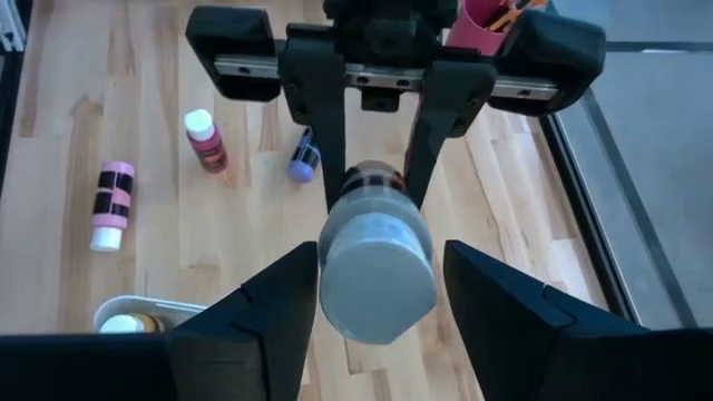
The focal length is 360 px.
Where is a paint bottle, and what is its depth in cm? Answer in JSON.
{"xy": [113, 201], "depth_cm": 39.5}
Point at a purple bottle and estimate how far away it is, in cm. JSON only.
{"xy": [305, 157], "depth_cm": 45.1}
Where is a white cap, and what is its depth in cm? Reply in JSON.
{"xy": [107, 234], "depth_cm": 38.5}
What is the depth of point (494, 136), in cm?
55.3
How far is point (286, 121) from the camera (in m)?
0.502
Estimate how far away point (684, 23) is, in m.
2.130
